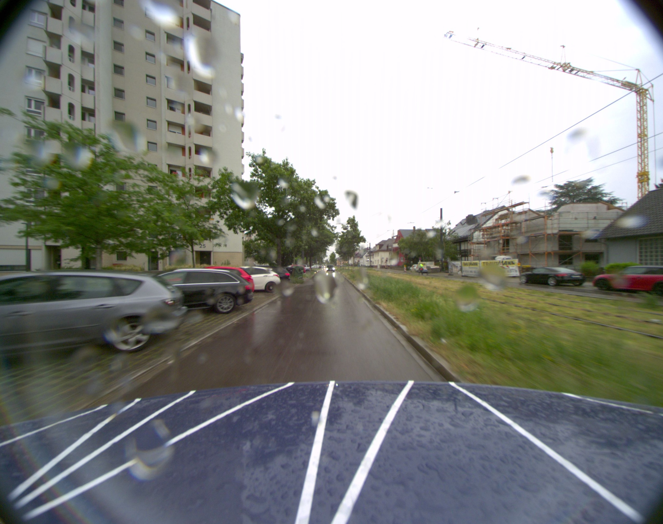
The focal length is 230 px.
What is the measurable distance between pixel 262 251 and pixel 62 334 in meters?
36.1

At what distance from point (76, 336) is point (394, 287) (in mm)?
8981

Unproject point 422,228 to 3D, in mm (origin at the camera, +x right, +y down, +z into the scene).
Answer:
(18778, -7603, 48904)

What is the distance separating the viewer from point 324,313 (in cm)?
798

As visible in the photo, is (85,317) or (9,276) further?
(9,276)

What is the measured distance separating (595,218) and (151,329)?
146 feet

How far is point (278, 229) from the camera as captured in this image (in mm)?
17885

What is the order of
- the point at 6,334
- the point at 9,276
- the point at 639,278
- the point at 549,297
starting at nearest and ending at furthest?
the point at 6,334 → the point at 549,297 → the point at 639,278 → the point at 9,276

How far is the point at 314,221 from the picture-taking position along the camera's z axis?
19867mm

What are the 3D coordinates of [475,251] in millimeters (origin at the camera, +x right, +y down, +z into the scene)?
(24667, -2213, 40322)

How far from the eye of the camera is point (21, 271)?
19927 mm

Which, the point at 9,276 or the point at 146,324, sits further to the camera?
the point at 9,276

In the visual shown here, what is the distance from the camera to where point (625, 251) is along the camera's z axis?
19.5 metres

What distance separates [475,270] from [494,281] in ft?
15.6

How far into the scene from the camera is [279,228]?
58.3ft

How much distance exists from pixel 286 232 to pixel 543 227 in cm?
2995

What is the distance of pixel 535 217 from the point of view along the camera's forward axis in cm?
2717

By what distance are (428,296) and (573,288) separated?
1274cm

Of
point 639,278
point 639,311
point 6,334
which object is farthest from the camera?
point 639,278

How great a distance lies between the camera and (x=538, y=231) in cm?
2813

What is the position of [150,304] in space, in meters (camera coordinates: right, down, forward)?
(-3.39, 0.74, 4.33)

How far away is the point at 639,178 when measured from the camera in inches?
1547
